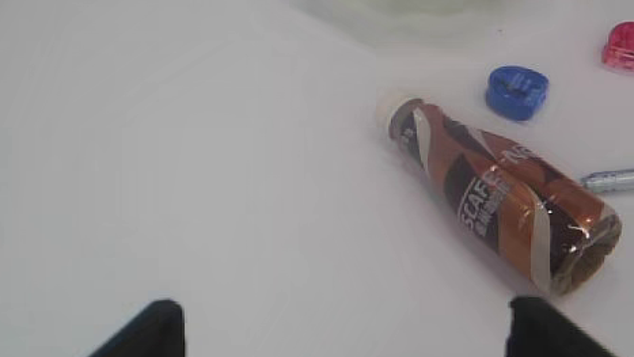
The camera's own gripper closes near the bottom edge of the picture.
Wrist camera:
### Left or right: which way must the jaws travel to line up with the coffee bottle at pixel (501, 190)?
Right

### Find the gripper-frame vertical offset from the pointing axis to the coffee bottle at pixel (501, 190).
7.0 cm down

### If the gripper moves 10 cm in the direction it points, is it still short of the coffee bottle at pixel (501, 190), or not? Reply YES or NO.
YES

